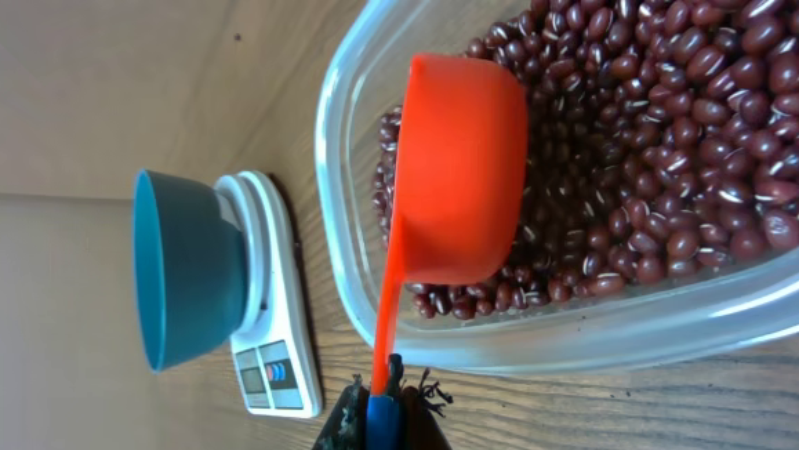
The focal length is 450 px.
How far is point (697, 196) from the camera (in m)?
0.105
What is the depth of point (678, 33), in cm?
10.6
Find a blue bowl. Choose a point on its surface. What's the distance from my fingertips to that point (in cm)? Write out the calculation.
Where the fingertips would meet: pixel (394, 411), depth ~ 9.5 cm
Blue bowl: pixel (188, 246), depth ~ 31.5 cm
Forward = object depth - fingertip depth = 31.5 - 9.5 = 22.0 cm
Right of the fingertips ~ -14.6 cm
Down from the fingertips ~ -3.5 cm
Total distance = sqrt(forward**2 + right**2 + down**2) = sqrt(22.0**2 + (-14.6)**2 + (-3.5)**2) = 26.6 cm
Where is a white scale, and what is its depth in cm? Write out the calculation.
Pixel: (275, 363)
Opposite edges: (241, 173), (284, 415)
Size in pixels = sqrt((284 - 241)**2 + (415 - 173)**2) = 246 px
Actual size ~ 20.6 cm
Distance = focal length * actual size / size in pixels = 450 * 20.6 / 246 = 37.7 cm
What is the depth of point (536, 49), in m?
0.138
